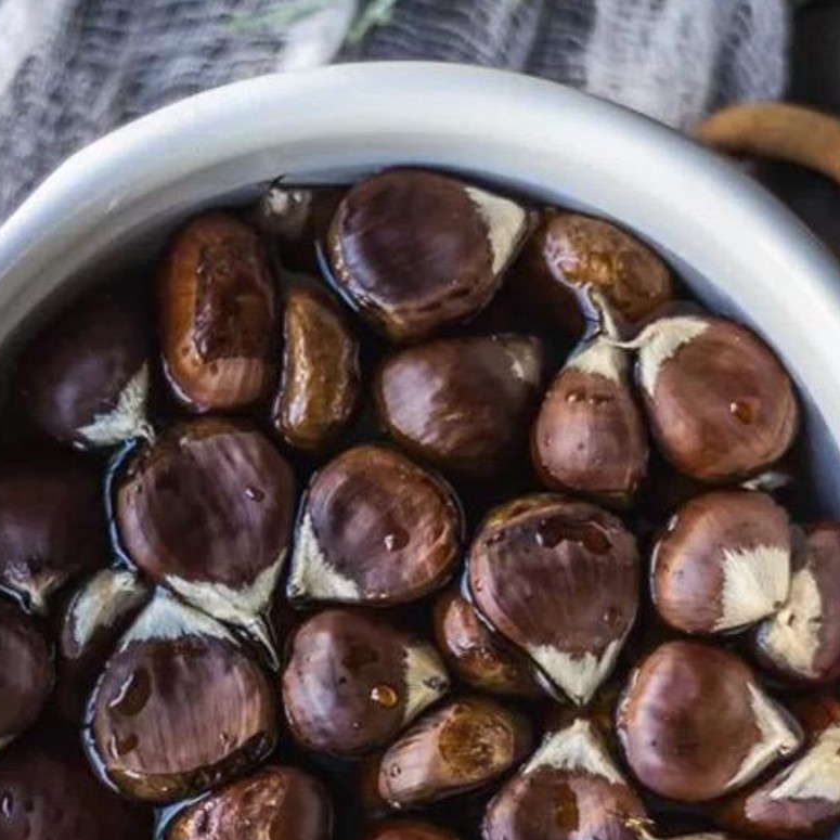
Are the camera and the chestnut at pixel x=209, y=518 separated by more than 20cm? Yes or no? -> Yes.
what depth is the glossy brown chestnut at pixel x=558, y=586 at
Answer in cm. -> 47.9
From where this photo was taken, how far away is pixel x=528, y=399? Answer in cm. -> 49.1
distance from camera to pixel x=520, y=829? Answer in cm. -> 48.6
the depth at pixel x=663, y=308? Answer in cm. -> 49.1
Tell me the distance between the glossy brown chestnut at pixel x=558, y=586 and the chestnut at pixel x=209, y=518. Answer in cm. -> 5.3
